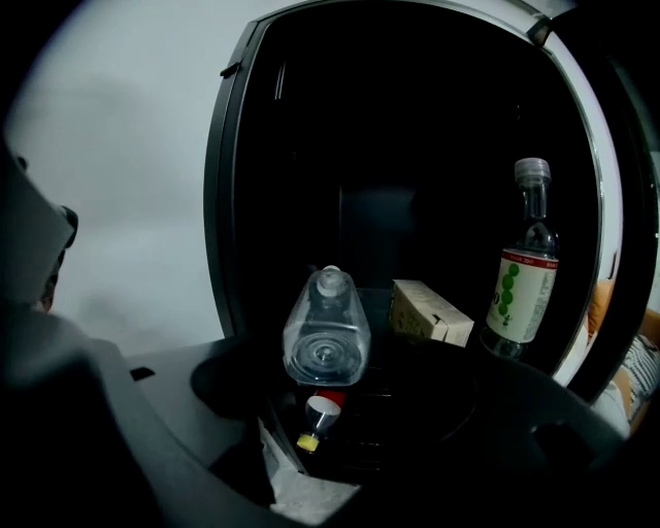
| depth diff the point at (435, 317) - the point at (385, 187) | -9 inches |
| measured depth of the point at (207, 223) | 4 inches |
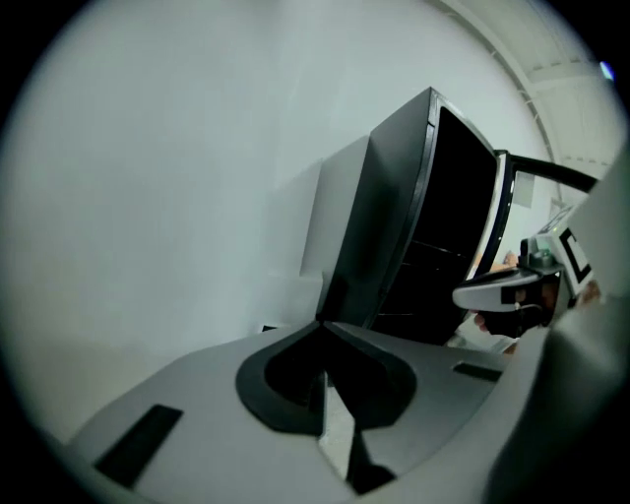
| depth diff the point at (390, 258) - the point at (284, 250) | -10 inches |
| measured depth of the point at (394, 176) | 13 inches |
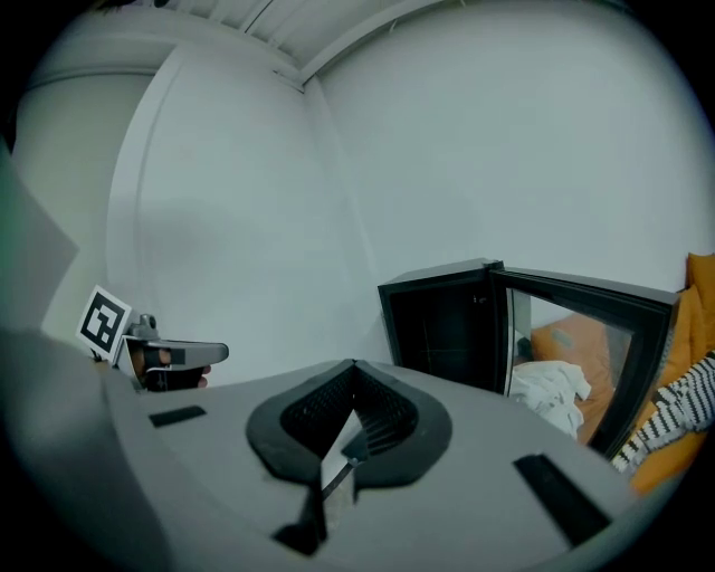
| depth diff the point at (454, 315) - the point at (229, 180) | 7 inches |
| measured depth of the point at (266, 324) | 22 inches |
